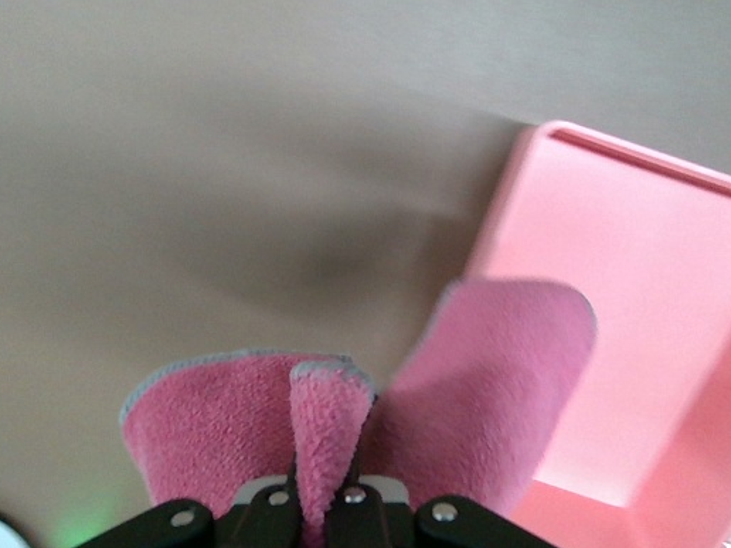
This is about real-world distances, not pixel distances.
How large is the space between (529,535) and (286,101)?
38.0cm

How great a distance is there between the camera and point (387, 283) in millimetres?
464

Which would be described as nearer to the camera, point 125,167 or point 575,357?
point 575,357

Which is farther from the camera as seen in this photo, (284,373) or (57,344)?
(57,344)

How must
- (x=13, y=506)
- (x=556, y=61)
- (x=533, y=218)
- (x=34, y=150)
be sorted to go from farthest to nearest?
(x=13, y=506)
(x=34, y=150)
(x=533, y=218)
(x=556, y=61)

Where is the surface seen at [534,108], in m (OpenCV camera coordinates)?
(0.127, -0.124, 0.404)

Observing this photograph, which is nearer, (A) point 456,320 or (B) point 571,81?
(A) point 456,320

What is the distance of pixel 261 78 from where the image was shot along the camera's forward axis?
0.419 meters

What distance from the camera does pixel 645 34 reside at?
379mm

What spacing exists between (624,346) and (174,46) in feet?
1.430

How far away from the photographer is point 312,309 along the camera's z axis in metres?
0.480

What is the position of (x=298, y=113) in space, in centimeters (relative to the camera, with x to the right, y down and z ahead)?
(-5.3, -12.6, 42.5)

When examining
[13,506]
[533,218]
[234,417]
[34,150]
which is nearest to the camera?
[234,417]

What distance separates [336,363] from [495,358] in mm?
59

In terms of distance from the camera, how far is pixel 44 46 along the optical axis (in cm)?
42.8

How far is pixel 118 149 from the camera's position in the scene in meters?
0.450

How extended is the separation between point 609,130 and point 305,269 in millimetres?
264

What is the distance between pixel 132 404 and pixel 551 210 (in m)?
0.346

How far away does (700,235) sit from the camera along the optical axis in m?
0.420

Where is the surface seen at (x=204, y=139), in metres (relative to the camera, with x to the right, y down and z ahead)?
(-0.130, -0.109, 0.440)

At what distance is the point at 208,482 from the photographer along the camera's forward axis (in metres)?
0.150

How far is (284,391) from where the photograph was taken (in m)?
0.166

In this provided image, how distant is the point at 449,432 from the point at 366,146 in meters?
0.307
